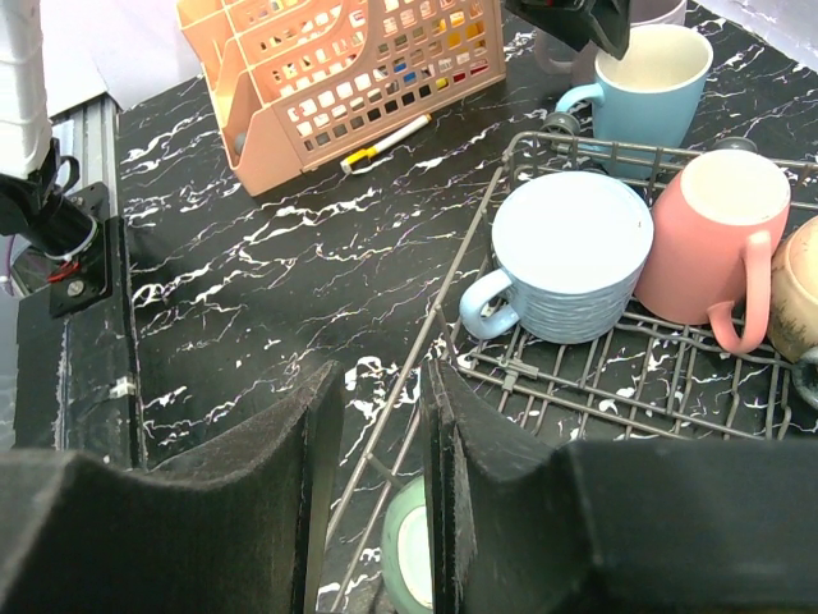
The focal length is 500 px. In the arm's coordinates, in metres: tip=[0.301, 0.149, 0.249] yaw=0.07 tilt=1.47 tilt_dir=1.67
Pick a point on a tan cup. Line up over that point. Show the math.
Tan cup: pixel (794, 297)
Spot straight below the gripper: (469, 522)
Error right in the image: about 0.207 m
Error up in the image: about 0.097 m
Image right, in the arm's axes = (cos(yaw), sin(yaw)) = (cos(0.07), sin(0.07)) = (0.998, 0.070)
Image up, in the arm's axes = (-sin(yaw), cos(yaw)) = (-0.070, 0.998)
Move = error right * image right + error up * image up = 0.207 * (0.998, 0.070) + 0.097 * (-0.070, 0.998) = (0.200, 0.111) m
Goal = tip + move = (0.301, 0.149) + (0.200, 0.111) = (0.501, 0.260) m
Length of the move = sqrt(0.200^2 + 0.111^2) = 0.229 m
Already lined up (within 0.02 m)? 0.229 >= 0.02, so no
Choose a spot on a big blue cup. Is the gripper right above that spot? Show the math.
Big blue cup: pixel (643, 95)
Spot straight below the gripper: (469, 522)
Error right in the image: about 0.162 m
Error up in the image: about 0.264 m
Image right, in the arm's axes = (cos(yaw), sin(yaw)) = (cos(0.07), sin(0.07)) = (0.998, 0.070)
Image up, in the arm's axes = (-sin(yaw), cos(yaw)) = (-0.070, 0.998)
Move = error right * image right + error up * image up = 0.162 * (0.998, 0.070) + 0.264 * (-0.070, 0.998) = (0.143, 0.275) m
Goal = tip + move = (0.301, 0.149) + (0.143, 0.275) = (0.444, 0.424) m
Length of the move = sqrt(0.143^2 + 0.275^2) = 0.310 m
Lined up (within 0.02 m)? 0.310 >= 0.02, so no
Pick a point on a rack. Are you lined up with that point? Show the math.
Rack: pixel (685, 390)
Spot straight below the gripper: (469, 522)
Error right in the image: about 0.158 m
Error up in the image: about 0.075 m
Image right, in the arm's axes = (cos(yaw), sin(yaw)) = (cos(0.07), sin(0.07)) = (0.998, 0.070)
Image up, in the arm's axes = (-sin(yaw), cos(yaw)) = (-0.070, 0.998)
Move = error right * image right + error up * image up = 0.158 * (0.998, 0.070) + 0.075 * (-0.070, 0.998) = (0.152, 0.086) m
Goal = tip + move = (0.301, 0.149) + (0.152, 0.086) = (0.453, 0.235) m
Length of the move = sqrt(0.152^2 + 0.086^2) = 0.175 m
Lined up (within 0.02 m)? 0.175 >= 0.02, so no
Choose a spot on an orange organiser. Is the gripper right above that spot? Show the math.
Orange organiser: pixel (334, 102)
Spot straight below the gripper: (469, 522)
Error right in the image: about -0.100 m
Error up in the image: about 0.398 m
Image right, in the arm's axes = (cos(yaw), sin(yaw)) = (cos(0.07), sin(0.07)) = (0.998, 0.070)
Image up, in the arm's axes = (-sin(yaw), cos(yaw)) = (-0.070, 0.998)
Move = error right * image right + error up * image up = -0.100 * (0.998, 0.070) + 0.398 * (-0.070, 0.998) = (-0.128, 0.390) m
Goal = tip + move = (0.301, 0.149) + (-0.128, 0.390) = (0.173, 0.539) m
Length of the move = sqrt((-0.128)^2 + 0.390^2) = 0.410 m
Lined up (within 0.02 m)? 0.410 >= 0.02, so no
